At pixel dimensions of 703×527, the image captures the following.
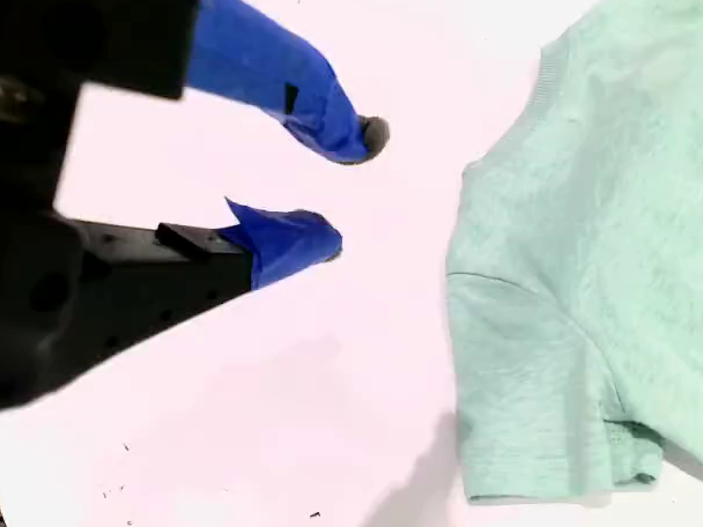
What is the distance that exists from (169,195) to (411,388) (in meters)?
0.226

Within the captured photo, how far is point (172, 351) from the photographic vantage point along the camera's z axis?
0.874 feet

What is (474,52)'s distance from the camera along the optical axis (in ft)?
0.731

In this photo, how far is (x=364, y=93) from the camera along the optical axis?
0.257 m

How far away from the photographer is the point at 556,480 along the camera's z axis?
144 millimetres

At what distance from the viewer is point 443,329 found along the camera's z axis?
0.183 meters

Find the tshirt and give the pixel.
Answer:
(607, 215)

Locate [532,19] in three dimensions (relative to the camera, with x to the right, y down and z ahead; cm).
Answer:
(7.7, -11.5, 20.9)

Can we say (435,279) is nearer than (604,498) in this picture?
No

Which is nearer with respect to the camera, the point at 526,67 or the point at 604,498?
the point at 604,498

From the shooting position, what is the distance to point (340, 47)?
0.283 meters

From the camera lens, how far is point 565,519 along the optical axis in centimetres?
14.0

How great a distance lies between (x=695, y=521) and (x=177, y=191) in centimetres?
30.6

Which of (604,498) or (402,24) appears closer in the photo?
(604,498)

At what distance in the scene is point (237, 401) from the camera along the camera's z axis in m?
0.228

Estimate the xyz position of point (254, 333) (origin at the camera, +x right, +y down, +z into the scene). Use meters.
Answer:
(-0.045, 0.036, 0.237)

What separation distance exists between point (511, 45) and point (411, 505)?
202 millimetres
